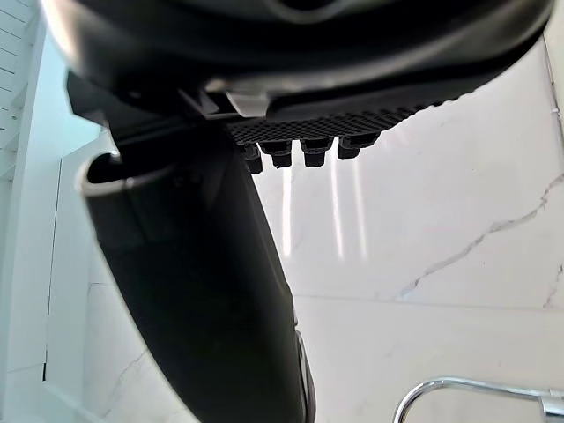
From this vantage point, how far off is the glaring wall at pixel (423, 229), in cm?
~61.7 cm
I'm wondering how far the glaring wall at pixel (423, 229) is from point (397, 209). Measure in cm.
~7.6 cm
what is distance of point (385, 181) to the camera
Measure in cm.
~67.7 cm
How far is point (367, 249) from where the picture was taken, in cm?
~67.7 cm
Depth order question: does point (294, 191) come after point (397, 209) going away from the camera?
yes
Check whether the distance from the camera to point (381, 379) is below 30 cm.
no
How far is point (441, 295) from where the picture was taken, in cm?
~57.9 cm
